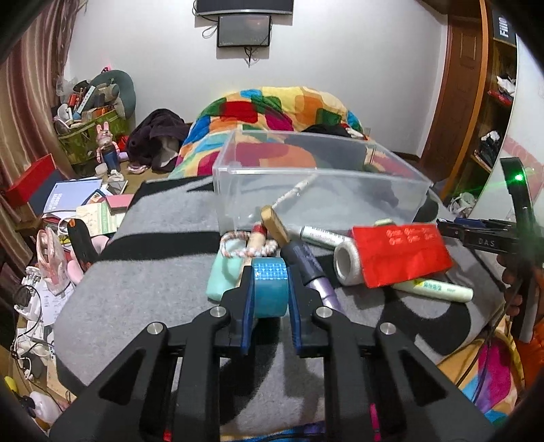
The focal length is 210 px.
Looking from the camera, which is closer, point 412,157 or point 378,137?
point 378,137

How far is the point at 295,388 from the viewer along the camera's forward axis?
10.0 cm

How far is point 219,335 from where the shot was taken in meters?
0.066

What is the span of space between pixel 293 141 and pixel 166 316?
296 mm

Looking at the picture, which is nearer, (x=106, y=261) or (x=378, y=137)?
(x=106, y=261)

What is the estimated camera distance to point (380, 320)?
0.461 feet

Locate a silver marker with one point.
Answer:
(320, 235)

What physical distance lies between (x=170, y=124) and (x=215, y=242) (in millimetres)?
870

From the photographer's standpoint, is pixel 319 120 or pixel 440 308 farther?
pixel 319 120

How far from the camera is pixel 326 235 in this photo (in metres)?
0.208

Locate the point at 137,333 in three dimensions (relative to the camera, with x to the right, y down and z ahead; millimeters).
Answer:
(-102, 86, 116)

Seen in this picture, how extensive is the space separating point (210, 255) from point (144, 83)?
1.864 metres

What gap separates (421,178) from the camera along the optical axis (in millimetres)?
219

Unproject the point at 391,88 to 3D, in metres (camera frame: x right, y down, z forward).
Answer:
(1.187, -1.301, 1.527)

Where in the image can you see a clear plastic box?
[306, 180]

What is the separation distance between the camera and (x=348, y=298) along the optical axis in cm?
16.0

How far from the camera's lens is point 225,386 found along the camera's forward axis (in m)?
0.098

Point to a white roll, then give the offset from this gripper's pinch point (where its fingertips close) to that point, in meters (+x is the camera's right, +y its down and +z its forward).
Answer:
[349,264], offset (0.064, 0.002, 0.034)

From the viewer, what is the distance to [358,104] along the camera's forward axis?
166.3 centimetres

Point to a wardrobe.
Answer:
(476,102)

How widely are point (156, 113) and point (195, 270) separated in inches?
40.76

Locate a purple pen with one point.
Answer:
[313, 272]

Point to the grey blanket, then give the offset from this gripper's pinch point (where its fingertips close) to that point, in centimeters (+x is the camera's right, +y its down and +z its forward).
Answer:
[143,292], offset (-11.1, 2.8, 1.7)
